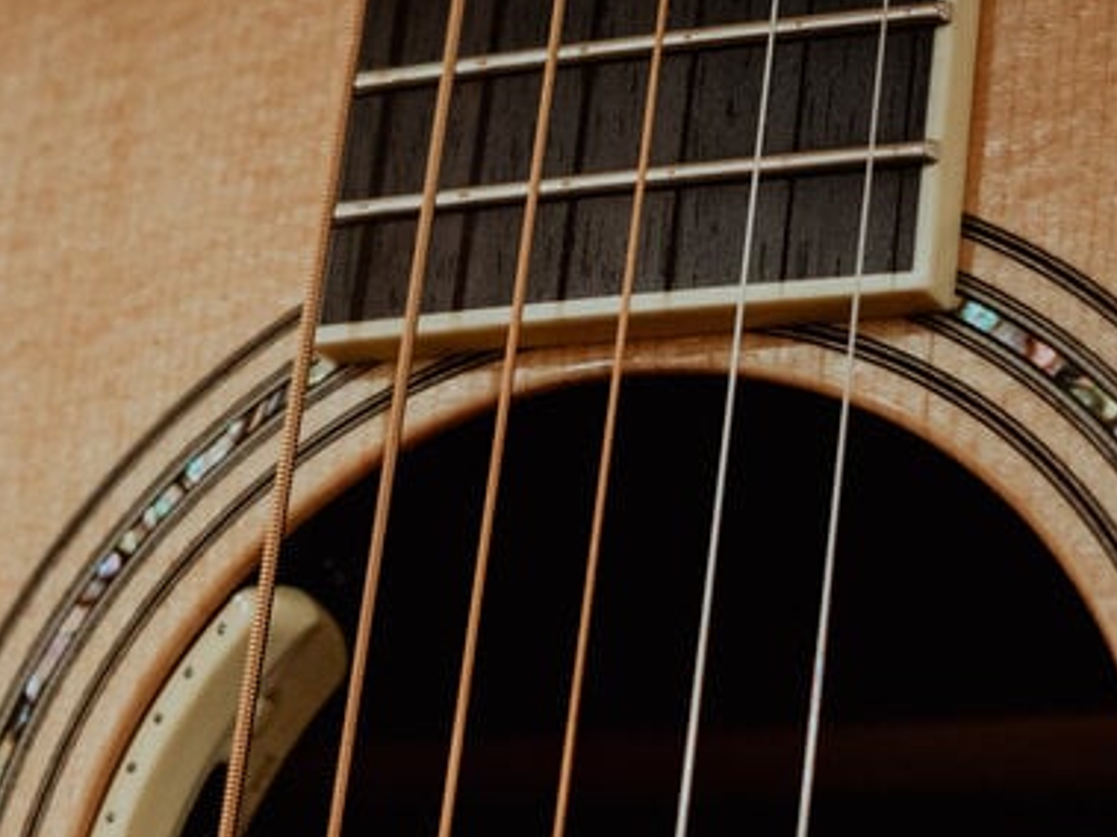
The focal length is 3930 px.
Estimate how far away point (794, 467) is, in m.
0.37
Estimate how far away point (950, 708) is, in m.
0.44
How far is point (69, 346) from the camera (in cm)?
37.7
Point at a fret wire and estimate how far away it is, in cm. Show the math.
Position in the image: (652, 175)
Endpoints: (334, 210), (935, 151)
Span in pixels = sqrt((935 - 334)^2 + (210 - 151)^2) = 604 px
Physical span ≈ 5.3 cm
Depth = focal length * physical span / span in pixels = 3930 * 5.3 / 604 = 34.5 cm
